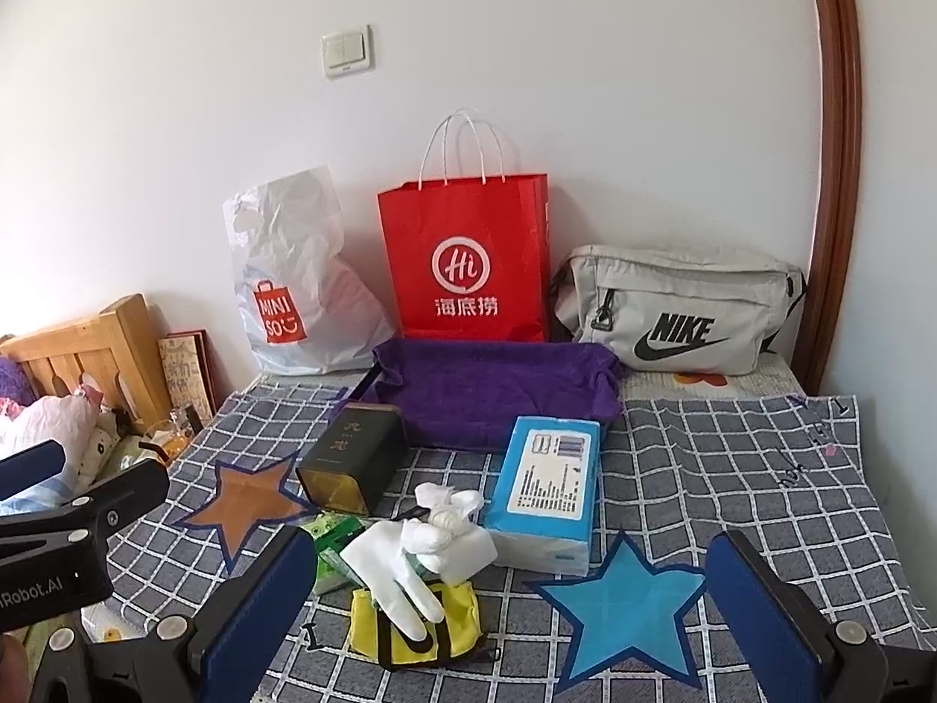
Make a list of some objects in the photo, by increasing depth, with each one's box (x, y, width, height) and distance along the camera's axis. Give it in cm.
1. yellow pouch: [349, 582, 135, 88]; 31.9 cm
2. white glove: [340, 521, 105, 121]; 35.5 cm
3. blue tissue box: [483, 416, 119, 160]; 37.9 cm
4. green plastic packet: [300, 512, 65, 84]; 39.4 cm
5. dark green box: [297, 401, 110, 114]; 44.0 cm
6. white light switch: [322, 25, 50, 53]; 55.8 cm
7. beige nike bag: [555, 246, 250, 129]; 60.6 cm
8. white plastic bag: [223, 167, 170, 208]; 61.2 cm
9. red paper bag: [378, 141, 171, 201]; 63.2 cm
10. purple cloth: [363, 338, 259, 114]; 63.3 cm

